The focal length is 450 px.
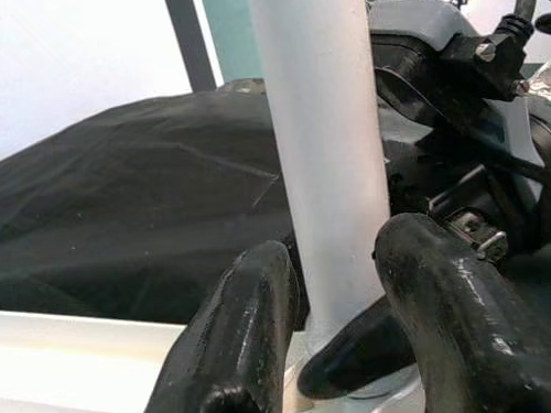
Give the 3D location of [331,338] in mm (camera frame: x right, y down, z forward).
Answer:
(20, 47, 159)

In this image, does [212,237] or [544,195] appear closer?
[544,195]

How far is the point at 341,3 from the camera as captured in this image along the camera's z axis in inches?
4.62

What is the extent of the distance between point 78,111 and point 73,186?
25.1cm

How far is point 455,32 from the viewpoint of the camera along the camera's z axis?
13.5 centimetres

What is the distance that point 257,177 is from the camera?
0.40 meters

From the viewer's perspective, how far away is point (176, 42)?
827 mm

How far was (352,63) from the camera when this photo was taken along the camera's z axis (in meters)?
0.12

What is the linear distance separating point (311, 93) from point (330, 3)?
0.03m

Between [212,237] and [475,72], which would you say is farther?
[212,237]

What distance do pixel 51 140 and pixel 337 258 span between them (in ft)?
1.97

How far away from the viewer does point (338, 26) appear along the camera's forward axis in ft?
0.39

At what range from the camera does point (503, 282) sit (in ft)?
0.22

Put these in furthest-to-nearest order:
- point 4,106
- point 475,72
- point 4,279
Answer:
point 4,106
point 4,279
point 475,72

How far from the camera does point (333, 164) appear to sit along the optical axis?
0.453ft

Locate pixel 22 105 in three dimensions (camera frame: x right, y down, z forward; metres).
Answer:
(-0.339, -0.137, 0.610)

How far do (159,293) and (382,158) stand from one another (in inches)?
7.78

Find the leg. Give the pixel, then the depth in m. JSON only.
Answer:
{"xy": [316, 119], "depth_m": 0.132}
